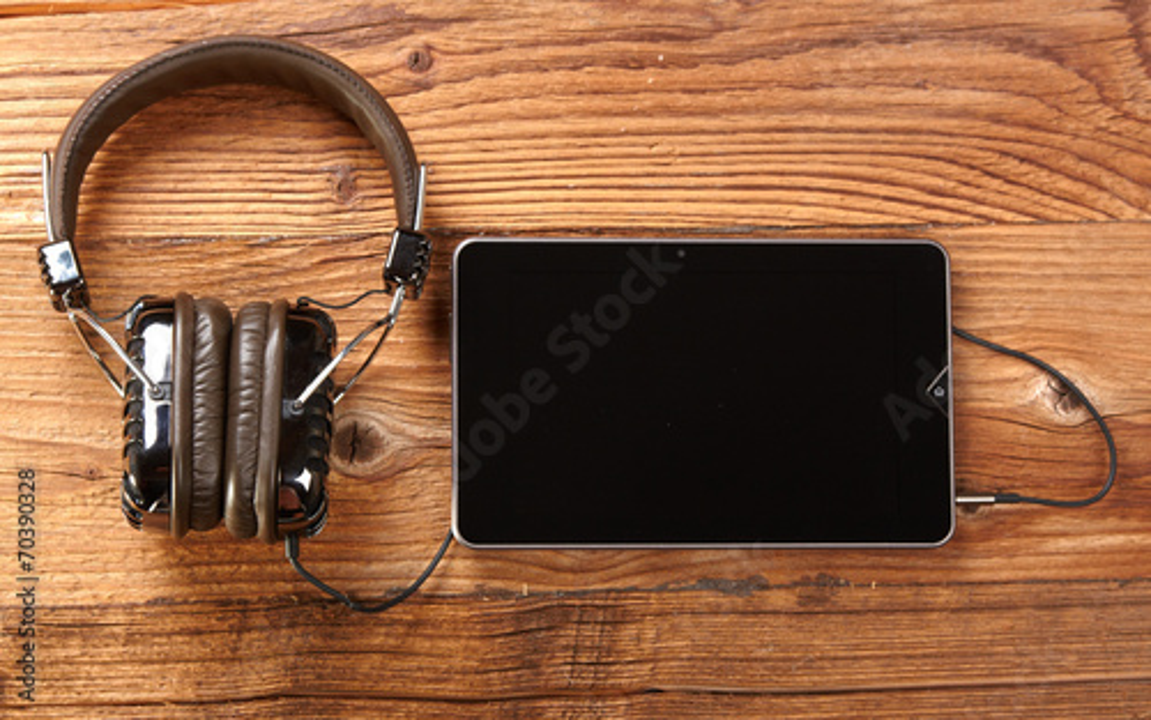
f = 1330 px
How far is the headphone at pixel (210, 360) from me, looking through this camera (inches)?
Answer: The camera is 19.4 inches from the headphone at pixel (210, 360).
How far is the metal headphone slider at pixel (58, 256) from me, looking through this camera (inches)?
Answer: The camera is 20.3 inches from the metal headphone slider at pixel (58, 256).
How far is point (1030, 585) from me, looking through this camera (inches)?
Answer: The camera is 22.8 inches from point (1030, 585).
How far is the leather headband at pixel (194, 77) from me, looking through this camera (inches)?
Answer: The camera is 21.8 inches from the leather headband at pixel (194, 77).
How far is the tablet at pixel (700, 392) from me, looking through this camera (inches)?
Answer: The camera is 22.2 inches from the tablet at pixel (700, 392).
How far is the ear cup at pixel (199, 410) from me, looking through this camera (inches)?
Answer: The camera is 19.4 inches from the ear cup at pixel (199, 410).
